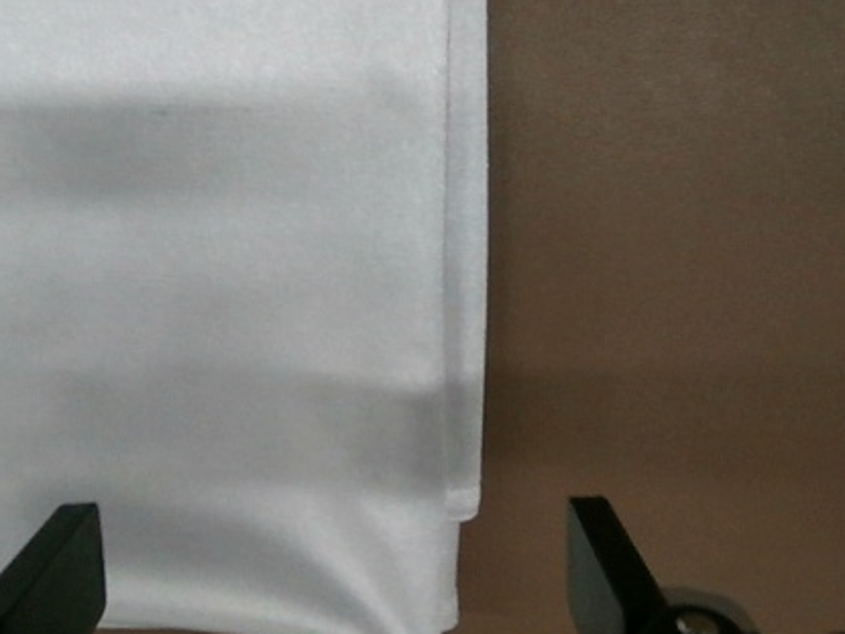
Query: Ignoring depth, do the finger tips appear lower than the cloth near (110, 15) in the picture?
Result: Yes.
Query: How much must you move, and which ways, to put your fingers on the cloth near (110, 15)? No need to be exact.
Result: 0.07 meters to the left, then 0.11 meters up, then 0.07 meters forward.
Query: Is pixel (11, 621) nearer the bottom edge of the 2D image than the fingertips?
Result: Yes.
